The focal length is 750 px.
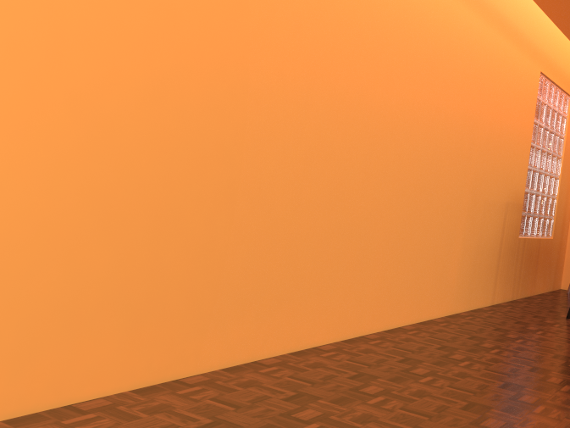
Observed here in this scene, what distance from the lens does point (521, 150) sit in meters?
5.24

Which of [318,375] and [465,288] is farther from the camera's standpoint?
[465,288]

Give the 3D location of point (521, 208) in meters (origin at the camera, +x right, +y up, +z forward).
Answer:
(1.74, 0.04, 5.43)

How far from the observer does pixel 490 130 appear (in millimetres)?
4627

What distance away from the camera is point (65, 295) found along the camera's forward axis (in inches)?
77.7

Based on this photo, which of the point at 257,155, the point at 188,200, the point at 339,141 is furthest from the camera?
the point at 339,141

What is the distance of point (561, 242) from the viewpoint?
6664 mm

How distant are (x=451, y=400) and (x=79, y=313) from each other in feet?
4.15

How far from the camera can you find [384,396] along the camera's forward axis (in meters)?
2.48

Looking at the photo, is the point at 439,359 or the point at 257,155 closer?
the point at 257,155

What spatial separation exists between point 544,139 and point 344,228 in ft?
10.6

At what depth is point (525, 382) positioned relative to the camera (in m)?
2.91

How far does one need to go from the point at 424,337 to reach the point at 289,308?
3.27 feet

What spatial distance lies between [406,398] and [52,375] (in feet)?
3.70

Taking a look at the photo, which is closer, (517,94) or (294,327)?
(294,327)

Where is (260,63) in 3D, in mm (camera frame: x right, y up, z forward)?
(-82, 506, 2529)

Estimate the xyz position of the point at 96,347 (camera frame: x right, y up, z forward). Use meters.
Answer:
(-0.51, -0.36, 2.09)

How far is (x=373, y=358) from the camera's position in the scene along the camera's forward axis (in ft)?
9.89

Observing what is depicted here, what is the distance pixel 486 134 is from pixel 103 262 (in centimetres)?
311

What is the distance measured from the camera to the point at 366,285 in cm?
343

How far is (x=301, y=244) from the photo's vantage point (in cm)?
290

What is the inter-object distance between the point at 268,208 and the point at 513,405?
1.09 meters

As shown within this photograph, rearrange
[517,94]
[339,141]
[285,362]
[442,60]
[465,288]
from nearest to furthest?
1. [285,362]
2. [339,141]
3. [442,60]
4. [465,288]
5. [517,94]
